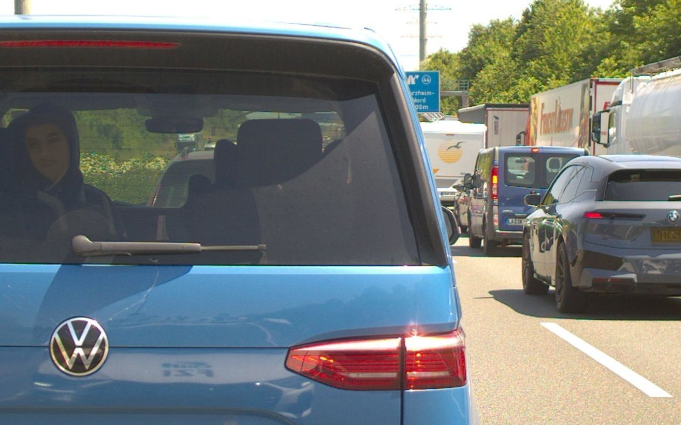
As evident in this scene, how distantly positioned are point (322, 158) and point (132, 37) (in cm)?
81

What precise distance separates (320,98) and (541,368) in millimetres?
10200

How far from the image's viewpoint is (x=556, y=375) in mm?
13652

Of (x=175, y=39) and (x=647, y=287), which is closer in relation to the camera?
(x=175, y=39)

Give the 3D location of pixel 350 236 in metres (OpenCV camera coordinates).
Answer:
(0.02, 0.06, 4.23)

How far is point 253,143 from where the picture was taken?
13.7ft

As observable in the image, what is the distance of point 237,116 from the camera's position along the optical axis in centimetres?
420

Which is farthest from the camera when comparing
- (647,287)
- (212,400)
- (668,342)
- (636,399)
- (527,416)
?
(647,287)

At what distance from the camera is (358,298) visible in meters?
4.10

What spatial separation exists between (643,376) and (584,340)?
280cm

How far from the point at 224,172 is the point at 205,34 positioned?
440mm

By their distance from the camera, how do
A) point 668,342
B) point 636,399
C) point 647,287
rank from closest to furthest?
point 636,399, point 668,342, point 647,287

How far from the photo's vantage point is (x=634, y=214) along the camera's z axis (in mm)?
18622

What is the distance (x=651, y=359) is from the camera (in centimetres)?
1480

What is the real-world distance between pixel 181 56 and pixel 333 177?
444mm

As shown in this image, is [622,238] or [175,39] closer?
[175,39]

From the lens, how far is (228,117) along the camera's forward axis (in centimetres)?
410

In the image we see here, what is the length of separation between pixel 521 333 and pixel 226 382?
523 inches

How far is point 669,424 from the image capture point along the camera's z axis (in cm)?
1107

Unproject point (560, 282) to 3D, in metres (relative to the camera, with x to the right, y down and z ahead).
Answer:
(2.64, 0.84, 22.29)

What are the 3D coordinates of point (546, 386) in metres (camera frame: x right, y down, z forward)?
(1.45, 1.22, 13.10)

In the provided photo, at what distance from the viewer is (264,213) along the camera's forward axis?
4.25 m

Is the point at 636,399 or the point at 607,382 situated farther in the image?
the point at 607,382
